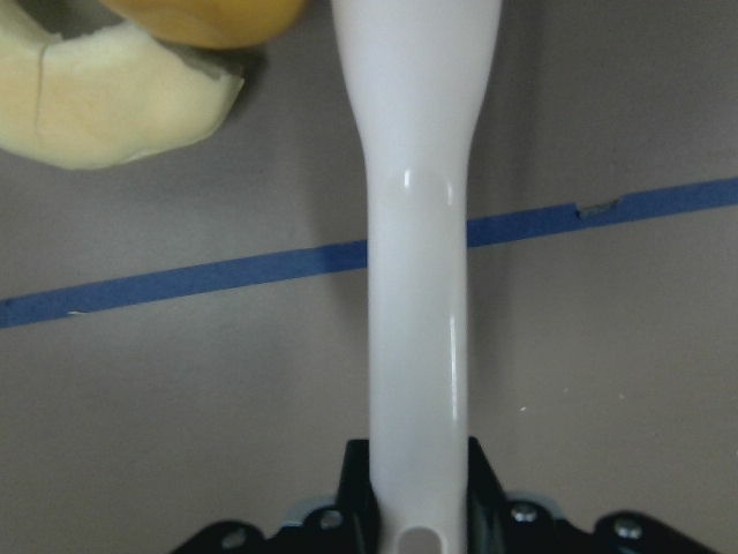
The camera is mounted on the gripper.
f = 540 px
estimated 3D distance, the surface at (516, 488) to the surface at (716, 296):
10.8 centimeters
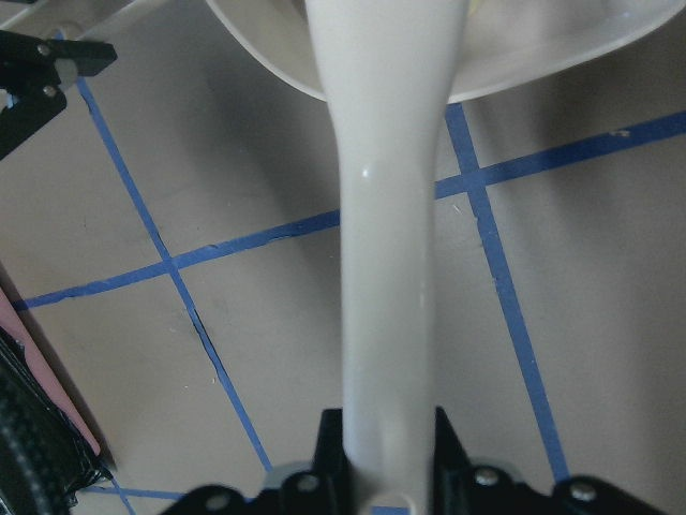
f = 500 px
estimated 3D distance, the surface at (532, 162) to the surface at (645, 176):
5.0 centimeters
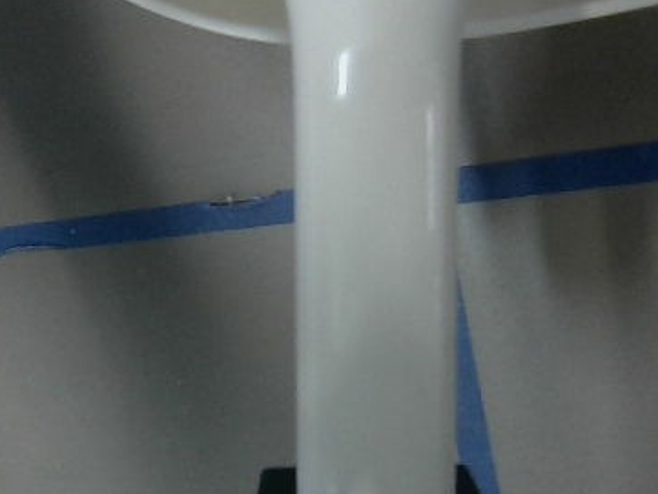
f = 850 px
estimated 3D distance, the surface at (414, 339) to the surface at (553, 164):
10.4 centimeters
